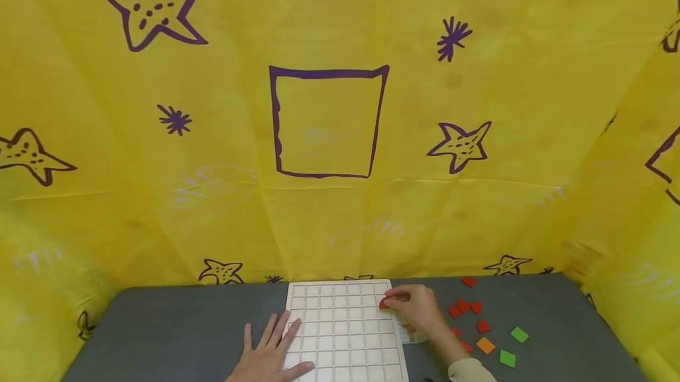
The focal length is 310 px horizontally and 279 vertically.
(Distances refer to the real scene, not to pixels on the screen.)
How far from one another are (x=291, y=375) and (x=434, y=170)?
0.445 meters

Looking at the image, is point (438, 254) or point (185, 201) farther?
point (438, 254)

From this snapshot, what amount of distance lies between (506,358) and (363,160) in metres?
0.485

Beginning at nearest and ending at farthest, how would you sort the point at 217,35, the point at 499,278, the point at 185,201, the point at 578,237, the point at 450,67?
the point at 217,35
the point at 450,67
the point at 185,201
the point at 578,237
the point at 499,278

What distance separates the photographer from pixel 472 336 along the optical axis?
589 mm

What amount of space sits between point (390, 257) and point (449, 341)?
8.74 inches

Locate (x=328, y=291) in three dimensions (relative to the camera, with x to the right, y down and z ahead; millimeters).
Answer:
(-24, 243, 674)

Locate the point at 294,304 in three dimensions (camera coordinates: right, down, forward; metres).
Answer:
(-0.094, 0.260, 0.643)

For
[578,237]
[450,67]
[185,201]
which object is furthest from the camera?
[578,237]

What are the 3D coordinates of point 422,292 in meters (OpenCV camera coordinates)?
(0.149, 0.204, 0.552)

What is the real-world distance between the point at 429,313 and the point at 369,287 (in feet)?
0.598

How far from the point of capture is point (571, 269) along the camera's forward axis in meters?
0.707

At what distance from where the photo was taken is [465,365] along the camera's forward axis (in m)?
0.436

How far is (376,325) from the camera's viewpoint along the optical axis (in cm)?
61.1

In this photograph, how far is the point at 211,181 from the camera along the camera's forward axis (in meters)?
0.505

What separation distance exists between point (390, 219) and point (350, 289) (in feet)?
0.696

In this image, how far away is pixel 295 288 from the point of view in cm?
67.9

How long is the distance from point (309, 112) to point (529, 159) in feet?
1.200

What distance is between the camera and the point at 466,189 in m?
0.539

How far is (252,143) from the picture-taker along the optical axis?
0.447 m

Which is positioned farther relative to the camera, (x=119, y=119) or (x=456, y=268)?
(x=456, y=268)

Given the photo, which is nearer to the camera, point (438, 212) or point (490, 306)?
point (438, 212)

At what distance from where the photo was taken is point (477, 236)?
624 millimetres
